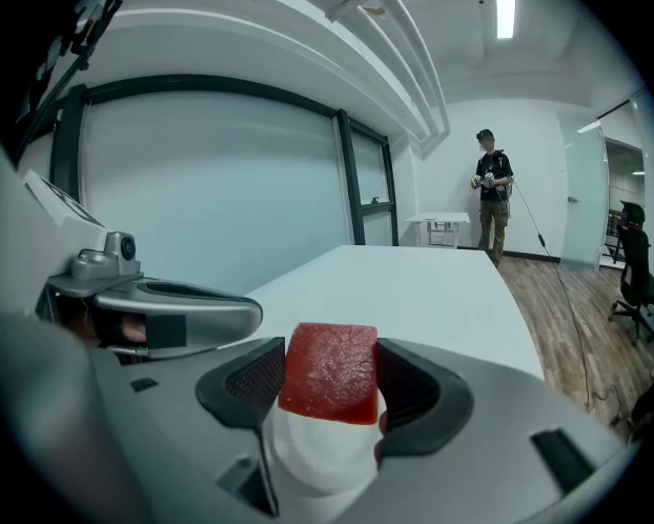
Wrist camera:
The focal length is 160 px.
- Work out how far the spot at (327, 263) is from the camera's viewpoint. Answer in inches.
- Approx. 22.6 inches
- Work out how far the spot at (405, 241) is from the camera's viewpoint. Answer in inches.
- Approx. 79.0 inches
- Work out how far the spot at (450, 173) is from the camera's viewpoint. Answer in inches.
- Approx. 77.5 inches
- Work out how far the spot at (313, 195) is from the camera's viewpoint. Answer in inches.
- Approx. 42.1 inches
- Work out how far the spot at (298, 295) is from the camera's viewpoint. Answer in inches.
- Approx. 15.4 inches
